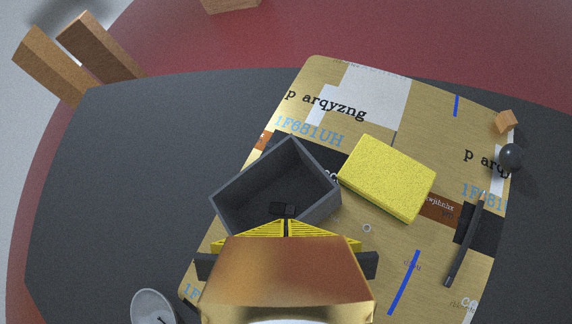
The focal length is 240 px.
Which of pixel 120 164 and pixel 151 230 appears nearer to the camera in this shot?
pixel 151 230

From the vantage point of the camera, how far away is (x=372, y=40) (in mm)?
1393

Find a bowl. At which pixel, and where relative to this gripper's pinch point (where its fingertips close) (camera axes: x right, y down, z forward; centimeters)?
[152,308], offset (-20.3, 17.9, 12.1)

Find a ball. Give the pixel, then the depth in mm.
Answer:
(511, 158), 211 mm

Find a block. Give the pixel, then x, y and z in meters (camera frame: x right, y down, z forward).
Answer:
(506,121), at (0.309, -0.057, 0.238)

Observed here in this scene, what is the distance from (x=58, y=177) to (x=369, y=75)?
33.01 inches

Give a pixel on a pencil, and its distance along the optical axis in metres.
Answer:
[465, 243], 0.216 metres

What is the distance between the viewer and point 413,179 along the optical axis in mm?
249

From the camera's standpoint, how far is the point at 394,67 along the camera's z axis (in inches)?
49.80

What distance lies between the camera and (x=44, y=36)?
3.625 feet

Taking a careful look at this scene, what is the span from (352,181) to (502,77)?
1.624 meters

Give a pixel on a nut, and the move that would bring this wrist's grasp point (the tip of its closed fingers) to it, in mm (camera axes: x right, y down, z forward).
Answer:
(365, 231), offset (91, 37, 98)

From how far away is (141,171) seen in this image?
0.394 meters

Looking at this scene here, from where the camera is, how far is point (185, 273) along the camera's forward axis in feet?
0.975

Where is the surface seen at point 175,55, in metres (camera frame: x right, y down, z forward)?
(-0.996, -0.959, 1.896)

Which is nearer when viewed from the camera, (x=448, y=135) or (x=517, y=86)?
(x=448, y=135)

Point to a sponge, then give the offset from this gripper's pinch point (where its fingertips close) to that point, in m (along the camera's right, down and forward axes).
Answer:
(386, 179), offset (0.114, -0.023, 0.096)

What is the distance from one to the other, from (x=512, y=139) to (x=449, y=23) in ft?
5.563

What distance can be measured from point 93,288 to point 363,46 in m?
1.690

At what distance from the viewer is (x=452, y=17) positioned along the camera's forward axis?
4.353 ft

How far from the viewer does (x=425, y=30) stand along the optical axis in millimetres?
1330

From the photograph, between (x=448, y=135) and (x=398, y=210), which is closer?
(x=398, y=210)

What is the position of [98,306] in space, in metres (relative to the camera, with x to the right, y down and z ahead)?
(-0.359, 0.276, 0.308)
